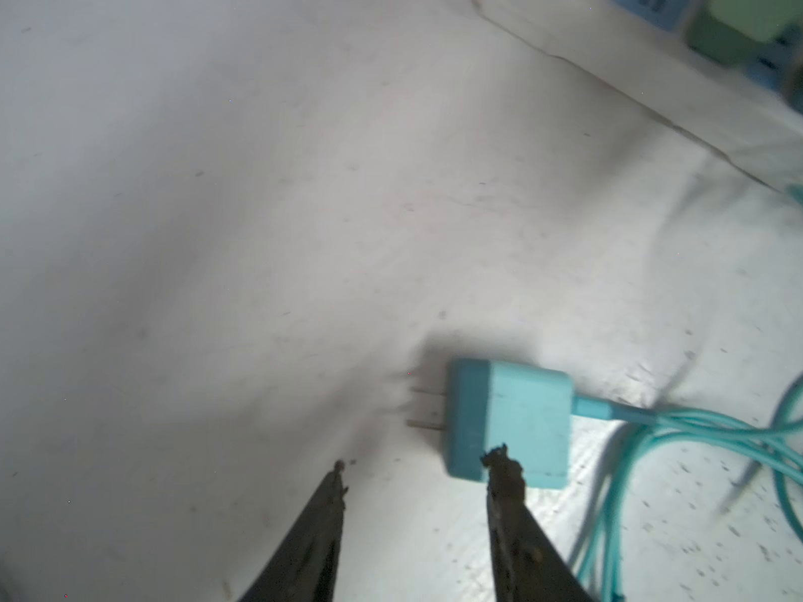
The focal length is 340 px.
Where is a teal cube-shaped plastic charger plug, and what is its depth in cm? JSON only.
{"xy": [510, 402], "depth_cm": 12.5}
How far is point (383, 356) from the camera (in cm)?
15.2
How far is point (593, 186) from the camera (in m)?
0.17
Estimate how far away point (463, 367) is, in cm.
13.6
